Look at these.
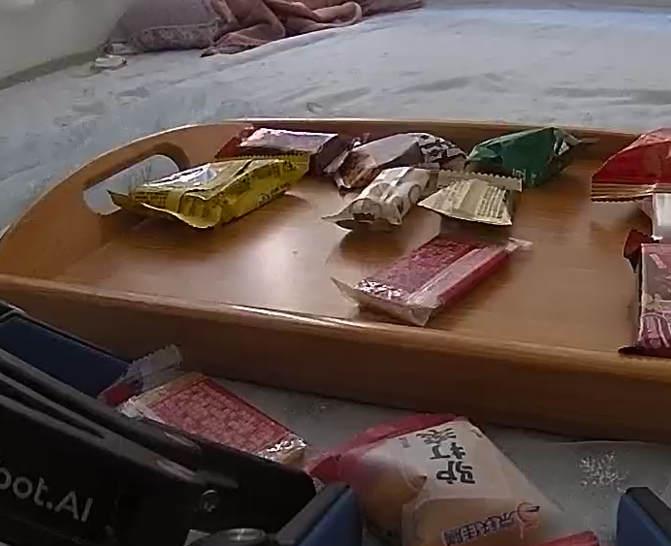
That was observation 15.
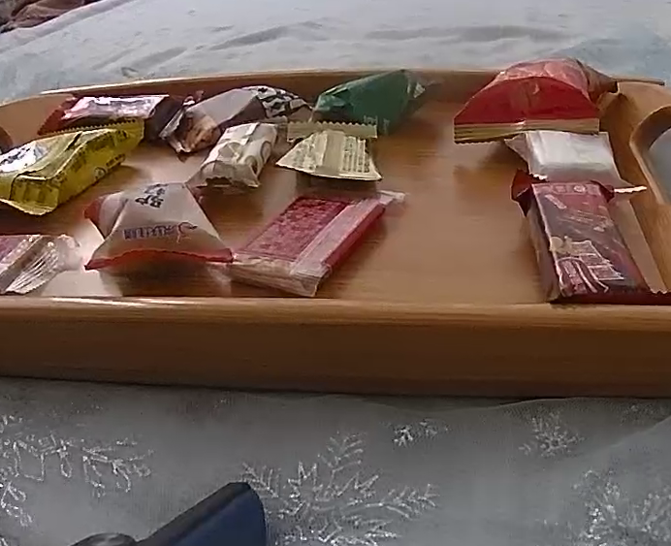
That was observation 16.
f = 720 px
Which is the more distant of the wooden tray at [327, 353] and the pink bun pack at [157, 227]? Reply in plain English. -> The pink bun pack is the farther one.
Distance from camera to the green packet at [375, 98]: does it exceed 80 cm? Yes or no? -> no
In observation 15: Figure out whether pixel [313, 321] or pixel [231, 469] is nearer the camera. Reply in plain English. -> Pixel [231, 469], it seems.
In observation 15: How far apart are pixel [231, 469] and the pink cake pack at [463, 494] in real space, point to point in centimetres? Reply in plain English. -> Just about 4.8 cm.
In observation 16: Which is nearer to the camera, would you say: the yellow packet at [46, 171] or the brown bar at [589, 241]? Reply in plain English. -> The brown bar.
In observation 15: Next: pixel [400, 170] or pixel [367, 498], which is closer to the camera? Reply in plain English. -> Pixel [367, 498] sits closer.
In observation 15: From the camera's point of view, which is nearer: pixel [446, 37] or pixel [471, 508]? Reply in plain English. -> That would be pixel [471, 508].
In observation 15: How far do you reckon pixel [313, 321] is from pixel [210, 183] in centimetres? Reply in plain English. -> About 17.9 cm apart.
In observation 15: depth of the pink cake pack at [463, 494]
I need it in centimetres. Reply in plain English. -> I'd say 14.5 cm.
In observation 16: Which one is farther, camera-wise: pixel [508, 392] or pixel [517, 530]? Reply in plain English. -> Pixel [508, 392], it's more distant.
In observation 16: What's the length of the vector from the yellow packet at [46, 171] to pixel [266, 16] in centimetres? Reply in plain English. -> Best guess: 54.5 cm.
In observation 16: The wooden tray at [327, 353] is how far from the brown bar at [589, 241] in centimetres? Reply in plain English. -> The distance is about 8.5 cm.
